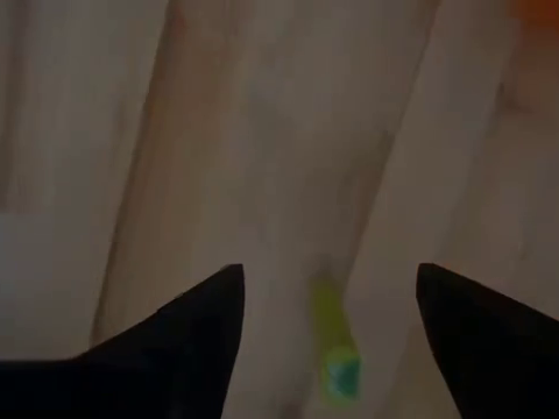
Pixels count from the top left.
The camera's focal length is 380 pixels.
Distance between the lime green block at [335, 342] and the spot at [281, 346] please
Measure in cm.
8.0
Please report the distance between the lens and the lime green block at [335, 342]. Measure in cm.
15.6
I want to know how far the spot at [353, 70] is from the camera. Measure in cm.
20.2
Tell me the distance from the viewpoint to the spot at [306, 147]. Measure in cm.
20.9
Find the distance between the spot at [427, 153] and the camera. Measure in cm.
20.8
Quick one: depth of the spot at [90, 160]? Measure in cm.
21.4
